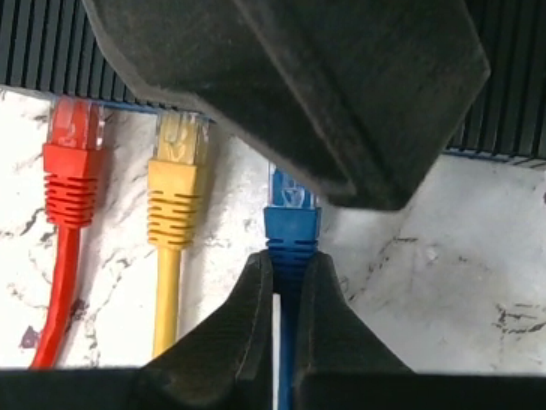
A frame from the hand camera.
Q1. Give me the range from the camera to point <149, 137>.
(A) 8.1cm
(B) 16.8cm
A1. (B)

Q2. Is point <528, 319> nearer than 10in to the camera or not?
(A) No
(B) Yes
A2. (B)

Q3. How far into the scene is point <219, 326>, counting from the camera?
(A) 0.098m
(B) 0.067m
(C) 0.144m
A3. (A)

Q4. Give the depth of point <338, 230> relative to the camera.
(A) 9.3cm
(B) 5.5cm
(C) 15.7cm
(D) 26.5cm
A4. (C)

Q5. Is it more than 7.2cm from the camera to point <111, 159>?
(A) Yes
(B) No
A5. (A)

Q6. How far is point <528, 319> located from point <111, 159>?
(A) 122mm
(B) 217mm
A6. (A)

